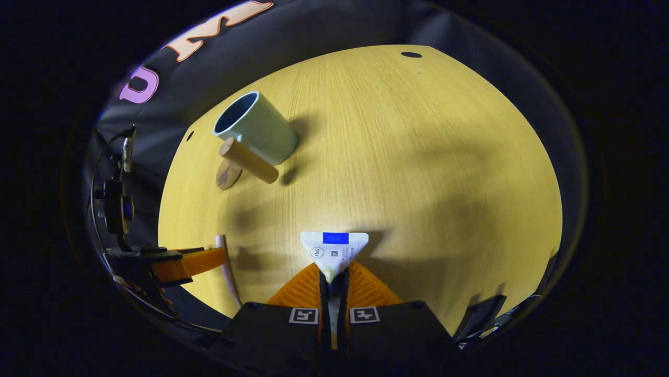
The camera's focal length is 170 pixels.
From the viewpoint of this photo, the coaster located at (228, 174) is 259 mm away.
From the viewpoint of this photo, the point at (371, 120) is 200 mm away.
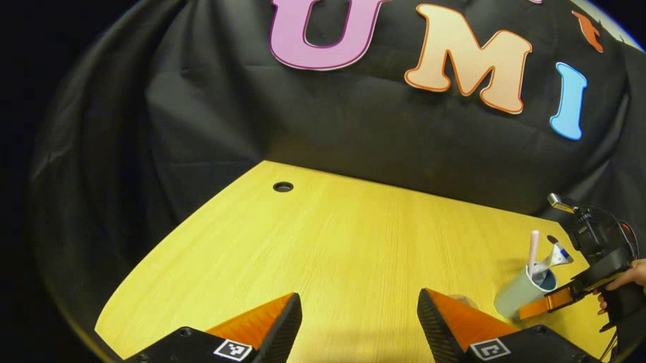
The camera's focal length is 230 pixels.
From the viewpoint of this photo, the black cloth wall located at (348, 118) is 565 mm away.
From the viewpoint of this photo, the point at (312, 165) is 670 mm away.
